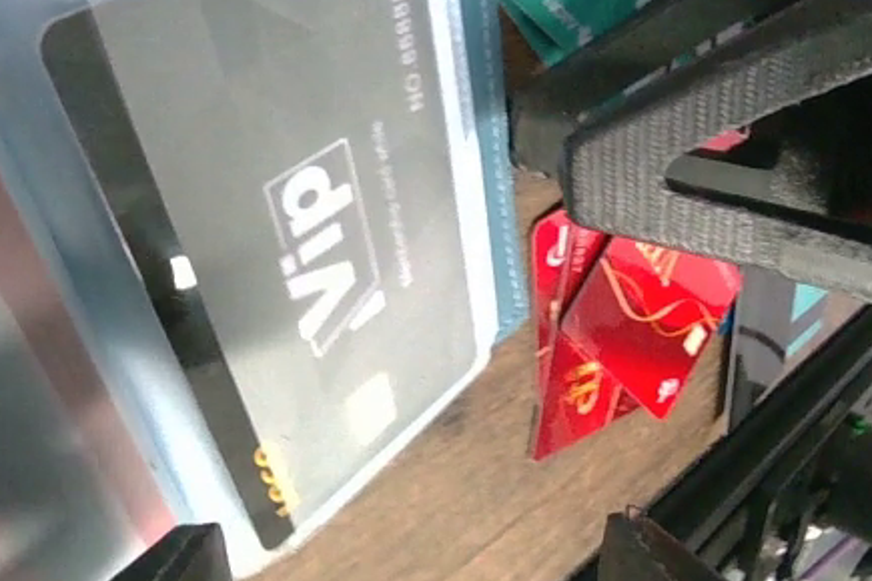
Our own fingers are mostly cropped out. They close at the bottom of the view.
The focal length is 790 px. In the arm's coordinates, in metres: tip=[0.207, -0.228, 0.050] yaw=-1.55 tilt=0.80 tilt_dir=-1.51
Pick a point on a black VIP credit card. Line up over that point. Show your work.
Black VIP credit card: at (253, 103)
Spot straight below the gripper: (262, 460)
Offset right in the image ≈ 0.003 m
Offset up in the image ≈ 0.052 m
Image right, in the arm's axes = (cos(yaw), sin(yaw)) = (cos(-1.55), sin(-1.55)) = (0.021, -1.000)
Image up, in the arm's axes = (-sin(yaw), cos(yaw)) = (1.000, 0.021)
Move = offset right × image right + offset up × image up = 0.003 × (0.021, -1.000) + 0.052 × (1.000, 0.021) = (0.052, -0.002) m
Goal = tip + move = (0.207, -0.228) + (0.052, -0.002) = (0.259, -0.230) m
Length of the move = √(0.052² + (-0.002)²) = 0.052 m
Already lined up (within 0.02 m)? 0.052 ≥ 0.02, so no
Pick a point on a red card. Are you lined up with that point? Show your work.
Red card: at (650, 305)
Spot straight below the gripper: (262, 460)
Offset right in the image ≈ 0.133 m
Offset up in the image ≈ -0.022 m, ignoring height (the point only appears above the landing spot because of the viewpoint)
Image right, in the arm's axes = (cos(yaw), sin(yaw)) = (cos(-1.55), sin(-1.55)) = (0.021, -1.000)
Image up, in the arm's axes = (-sin(yaw), cos(yaw)) = (1.000, 0.021)
Move = offset right × image right + offset up × image up = 0.133 × (0.021, -1.000) + (-0.022) × (1.000, 0.021) = (-0.019, -0.133) m
Goal = tip + move = (0.207, -0.228) + (-0.019, -0.133) = (0.188, -0.361) m
Length of the move = √((-0.019)² + (-0.133)²) = 0.134 m
Lined up (within 0.02 m)? 0.134 ≥ 0.02, so no
